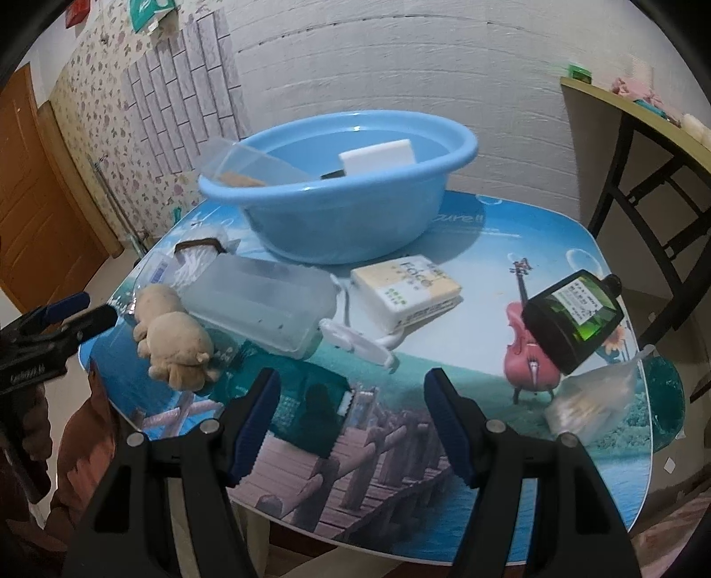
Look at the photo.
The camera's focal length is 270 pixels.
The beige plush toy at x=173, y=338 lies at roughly 14 cm from the camera.
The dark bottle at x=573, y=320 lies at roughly 14 cm from the camera.
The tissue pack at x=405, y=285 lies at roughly 17 cm from the camera.
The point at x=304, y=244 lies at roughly 20 cm from the camera.
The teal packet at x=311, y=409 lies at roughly 15 cm from the camera.
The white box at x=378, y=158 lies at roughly 15 cm from the camera.
